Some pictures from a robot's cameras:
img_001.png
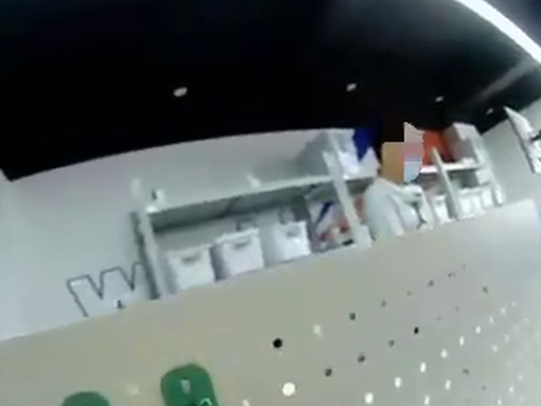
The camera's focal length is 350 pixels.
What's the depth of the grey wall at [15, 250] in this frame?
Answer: Depth: 2.08 m.
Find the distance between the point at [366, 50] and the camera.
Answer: Somewhere near 2.72 m.
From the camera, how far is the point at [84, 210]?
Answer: Depth: 2.49 m.
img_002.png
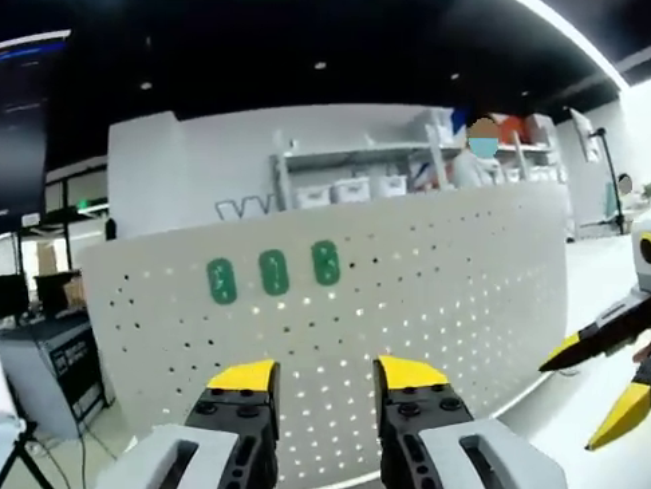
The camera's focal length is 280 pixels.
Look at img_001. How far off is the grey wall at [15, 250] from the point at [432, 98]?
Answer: It's about 4.49 m.
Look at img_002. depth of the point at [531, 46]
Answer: Roughly 1.94 m from the viewpoint.
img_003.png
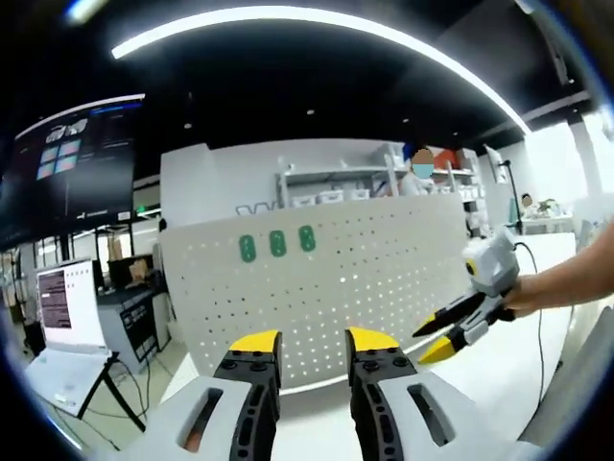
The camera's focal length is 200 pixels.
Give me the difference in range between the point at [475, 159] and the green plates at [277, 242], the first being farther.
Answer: Around 3.14 m deeper.
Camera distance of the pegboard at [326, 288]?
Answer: The camera is 0.36 m from the pegboard at [326, 288].
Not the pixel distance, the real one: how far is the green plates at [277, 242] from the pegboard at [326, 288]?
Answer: Roughly 0.12 m in a straight line.
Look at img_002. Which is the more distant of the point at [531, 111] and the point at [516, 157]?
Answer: The point at [531, 111] is the more distant one.
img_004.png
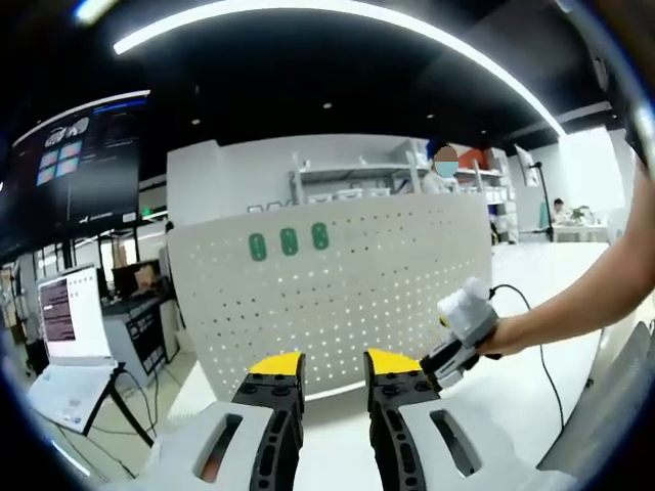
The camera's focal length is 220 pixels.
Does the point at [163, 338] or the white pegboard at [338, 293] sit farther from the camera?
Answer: Looks like the point at [163, 338].
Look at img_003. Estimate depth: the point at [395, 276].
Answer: Its depth is about 0.39 m.
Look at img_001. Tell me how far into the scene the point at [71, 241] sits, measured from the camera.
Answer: It's roughly 2.36 m from the lens.
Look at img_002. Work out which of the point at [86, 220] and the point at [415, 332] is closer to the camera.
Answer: The closer one is the point at [415, 332].
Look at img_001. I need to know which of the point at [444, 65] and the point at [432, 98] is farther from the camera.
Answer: That would be the point at [432, 98].
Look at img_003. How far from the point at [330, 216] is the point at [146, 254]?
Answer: They're about 3.07 m apart.
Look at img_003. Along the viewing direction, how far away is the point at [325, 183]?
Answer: Estimated at 2.95 m.
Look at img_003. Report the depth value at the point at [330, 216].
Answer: Roughly 0.36 m from the viewpoint.
